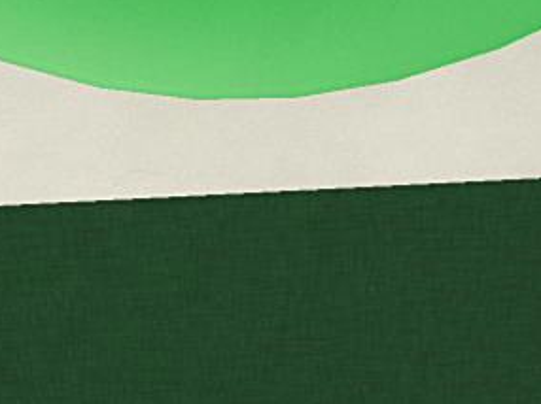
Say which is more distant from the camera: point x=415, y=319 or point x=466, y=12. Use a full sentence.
Of point x=415, y=319 and point x=466, y=12, the one sitting further away is point x=415, y=319.
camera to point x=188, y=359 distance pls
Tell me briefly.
The scene depth at point x=188, y=359 is 163.4 cm.
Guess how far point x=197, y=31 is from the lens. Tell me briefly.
The camera's distance to point x=197, y=31 comes out to 24.4 cm.
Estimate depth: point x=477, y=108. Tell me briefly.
Point x=477, y=108 is at a depth of 28.1 cm.
